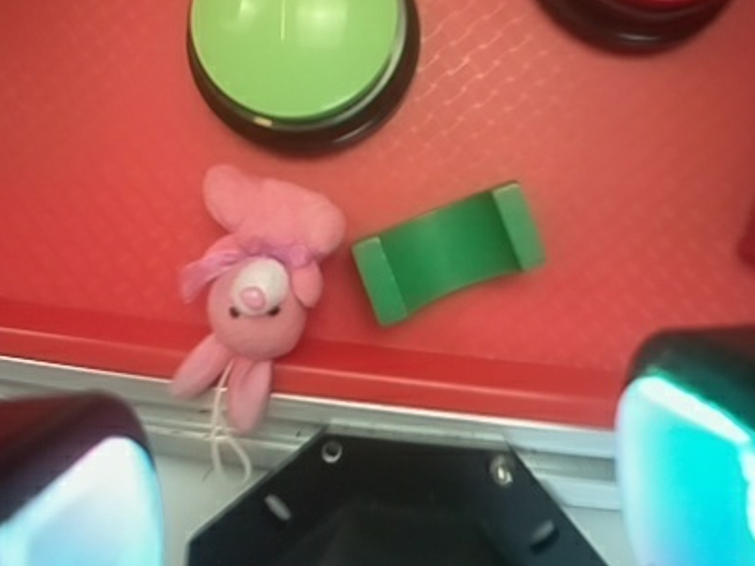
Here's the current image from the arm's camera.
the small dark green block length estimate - 60 mm.
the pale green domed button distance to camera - 203 mm.
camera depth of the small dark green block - 217 mm.
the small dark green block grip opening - 30 mm.
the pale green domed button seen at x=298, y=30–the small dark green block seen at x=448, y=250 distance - 90 mm.
